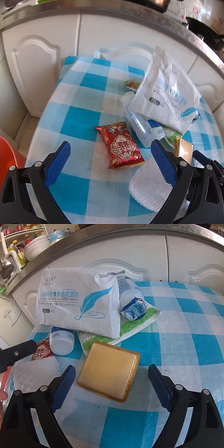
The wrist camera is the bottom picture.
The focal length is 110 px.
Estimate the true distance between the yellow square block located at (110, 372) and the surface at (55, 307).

0.116 meters

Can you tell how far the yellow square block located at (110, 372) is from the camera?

0.111 meters

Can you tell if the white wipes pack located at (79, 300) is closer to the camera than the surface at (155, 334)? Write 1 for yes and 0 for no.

1

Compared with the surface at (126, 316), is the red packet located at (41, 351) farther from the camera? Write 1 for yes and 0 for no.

1

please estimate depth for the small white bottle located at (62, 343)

0.144 meters

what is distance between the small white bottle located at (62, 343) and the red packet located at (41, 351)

0.054 meters

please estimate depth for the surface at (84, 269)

0.111 meters

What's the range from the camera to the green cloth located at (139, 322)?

0.144 meters

